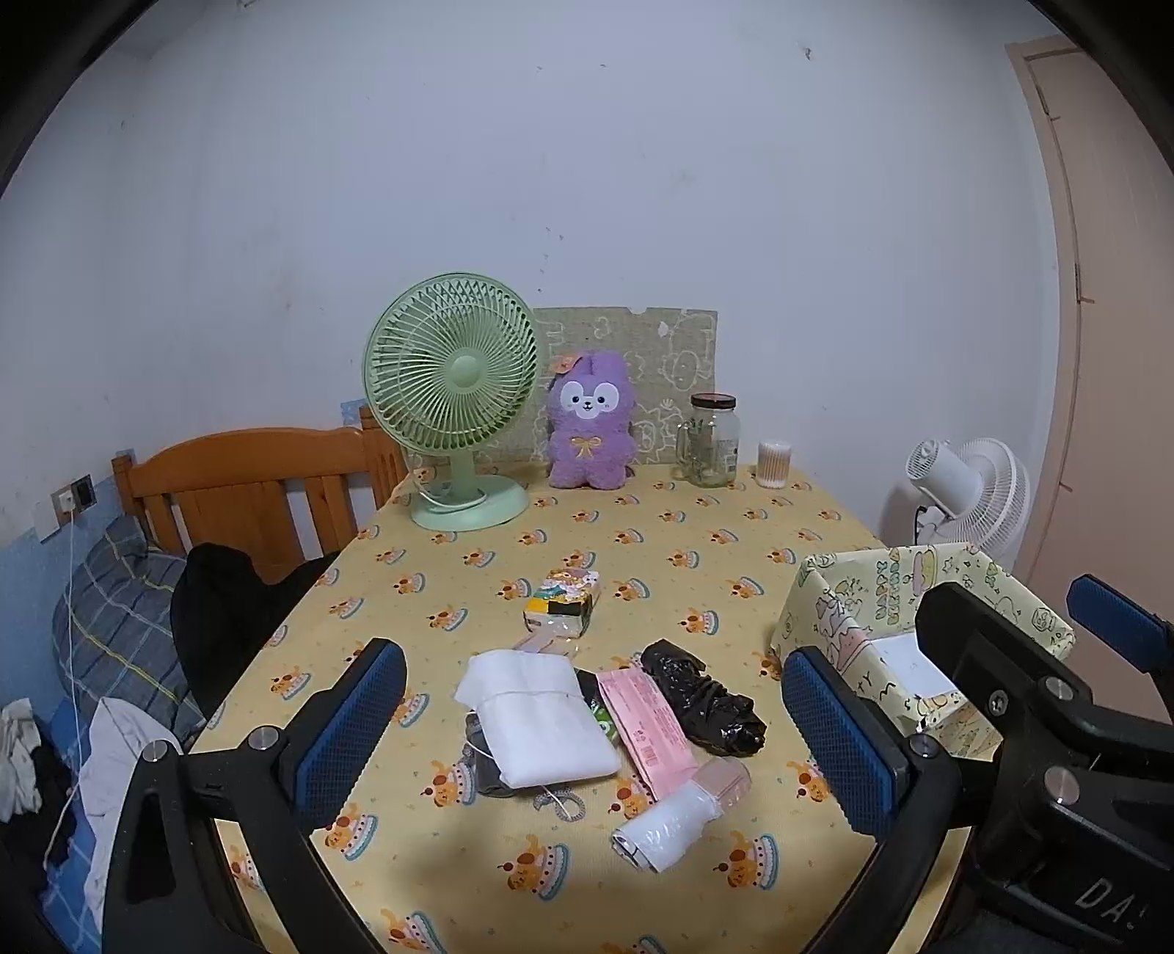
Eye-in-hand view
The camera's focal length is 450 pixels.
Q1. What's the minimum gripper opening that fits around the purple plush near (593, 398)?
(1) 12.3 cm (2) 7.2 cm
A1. 1

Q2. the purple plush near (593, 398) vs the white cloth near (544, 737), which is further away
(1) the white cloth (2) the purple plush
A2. 2

